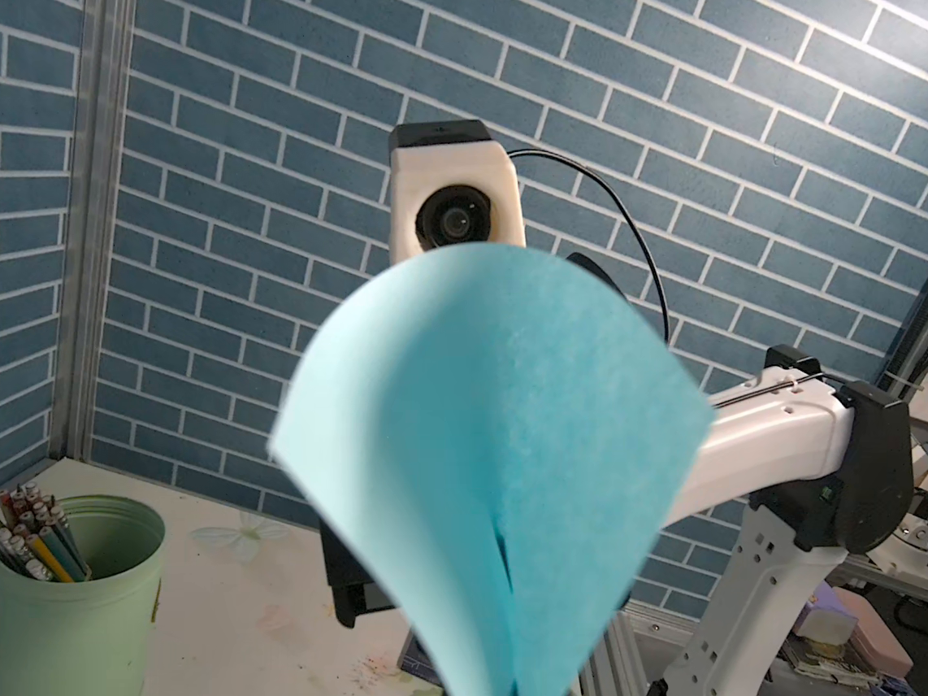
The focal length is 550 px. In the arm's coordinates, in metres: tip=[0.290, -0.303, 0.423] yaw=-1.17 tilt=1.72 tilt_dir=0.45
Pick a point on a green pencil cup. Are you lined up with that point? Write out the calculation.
Green pencil cup: pixel (64, 632)
Spot straight below the gripper: below the image
Gap right in the image ≈ -0.232 m
Gap up in the image ≈ 0.235 m
Image right, in the arm's axes = (cos(yaw), sin(yaw)) = (cos(-1.17), sin(-1.17)) = (0.390, -0.921)
Image up, in the arm's axes = (-sin(yaw), cos(yaw)) = (0.921, 0.390)
Move = gap right × image right + gap up × image up = -0.232 × (0.390, -0.921) + 0.235 × (0.921, 0.390) = (0.126, 0.305) m
Target = tip + move = (0.290, -0.303) + (0.126, 0.305) = (0.416, 0.002) m
Distance to move = √(0.126² + 0.305²) = 0.330 m
Lined up (within 0.02 m)? 0.330 ≥ 0.02, so no
